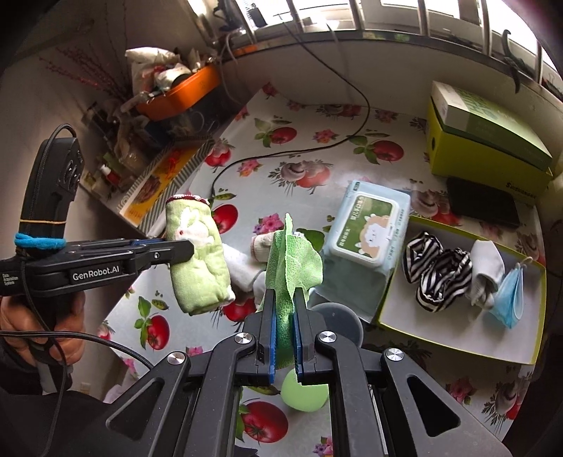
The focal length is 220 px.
The spot at pixel (150,307) farther than the spot at pixel (378,198) by in cm? A rough figure will do. Tell me briefly.
=> Estimated 11 cm.
For this image, determine the depth of the spot at pixel (337,163). (Unit: cm) A rough figure will do. Tell me briefly.
=> Estimated at 39 cm.
How much more distant from the viewpoint is the spot at pixel (383,72) than the spot at pixel (190,260) in cm? A rough figure will do. Tell me briefly.
=> Depth difference is 15 cm.
What's the z-distance of the spot at pixel (410,173) from the camera in cm? A rough figure will do. Tell me briefly.
=> The spot at pixel (410,173) sits about 33 cm away.
Is the spot at pixel (213,343) in excess of 12 cm from the lens? True or false?
=> true
